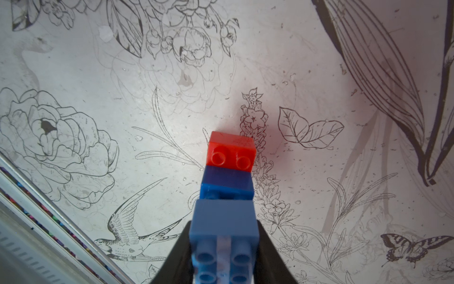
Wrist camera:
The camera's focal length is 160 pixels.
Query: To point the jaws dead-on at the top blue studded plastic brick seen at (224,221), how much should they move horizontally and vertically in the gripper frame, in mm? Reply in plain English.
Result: The in-plane displacement between the gripper axis and the top blue studded plastic brick seen at (224,221) amounts to 0 mm right and 21 mm up.
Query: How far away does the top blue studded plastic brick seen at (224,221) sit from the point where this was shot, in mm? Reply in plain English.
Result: In this image, the depth of the top blue studded plastic brick seen at (224,221) is roughly 76 mm.
